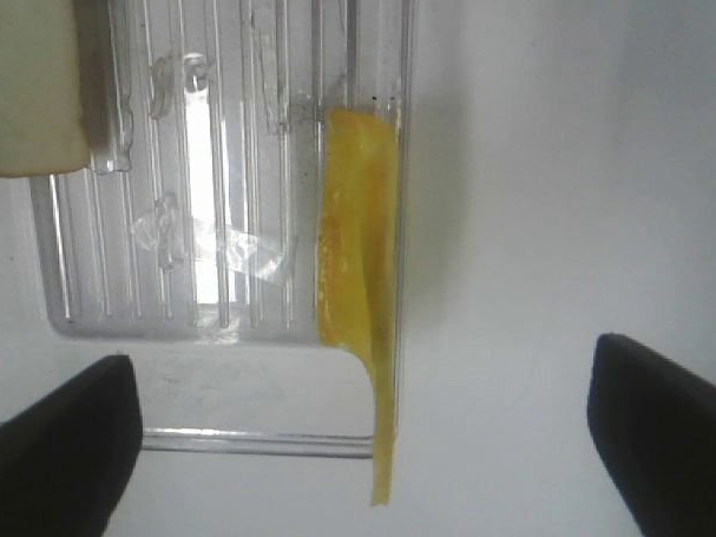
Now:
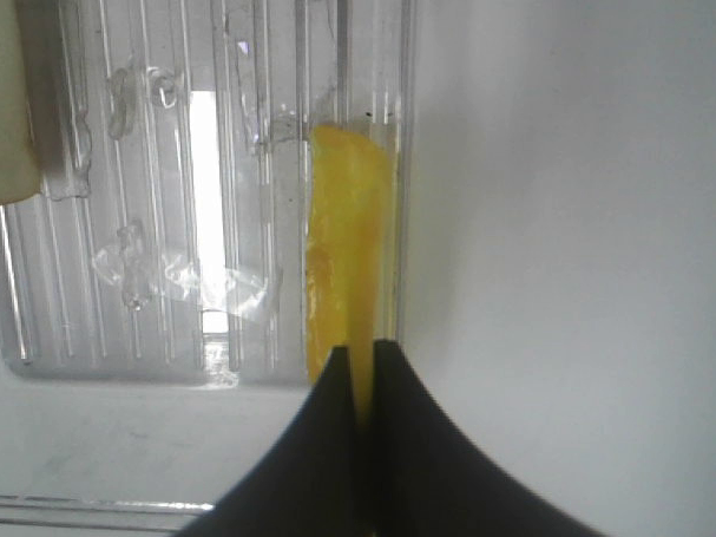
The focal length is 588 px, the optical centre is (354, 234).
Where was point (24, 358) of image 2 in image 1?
[68, 316]
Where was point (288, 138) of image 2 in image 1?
[304, 119]
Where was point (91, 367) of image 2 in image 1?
[127, 325]
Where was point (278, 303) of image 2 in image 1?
[294, 267]
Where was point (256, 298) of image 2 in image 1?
[275, 262]
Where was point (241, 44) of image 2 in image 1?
[264, 36]
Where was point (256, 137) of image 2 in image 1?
[276, 118]
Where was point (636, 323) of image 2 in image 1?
[614, 287]
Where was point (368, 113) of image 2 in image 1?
[374, 97]
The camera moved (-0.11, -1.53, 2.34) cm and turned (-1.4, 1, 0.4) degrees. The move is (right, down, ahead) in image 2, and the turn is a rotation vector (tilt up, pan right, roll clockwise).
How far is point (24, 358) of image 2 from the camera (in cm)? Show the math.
In image 1: (68, 316)
Lens distortion: small
Without the rotation = (68, 316) rotated by (1.4, -1, -0.4) degrees = (57, 304)
Parallax in y = 304 - 358 = -54 px
Pixels from centre = 304 - 234 = 70 px
Depth = (focal length × move down - pixels from centre × move ahead) / parallax = (588 × (-1.53) - 70 × 2.34) / (-54) = (-899.64 - 163.8) / (-54) = -1063.44 / (-54) = 19.7 cm
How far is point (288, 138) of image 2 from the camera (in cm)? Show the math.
In image 1: (304, 119)
Lens distortion: small
Without the rotation = (304, 119) rotated by (1.4, -1, -0.4) degrees = (293, 104)
Parallax in y = 104 - 138 = -34 px
Pixels from centre = 104 - 234 = -130 px
Depth = (focal length × move down - pixels from centre × move ahead) / parallax = (588 × (-1.53) - (-130) × 2.34) / (-34) = (-899.64 - (-304.2)) / (-34) = -595.44 / (-34) = 17.5 cm
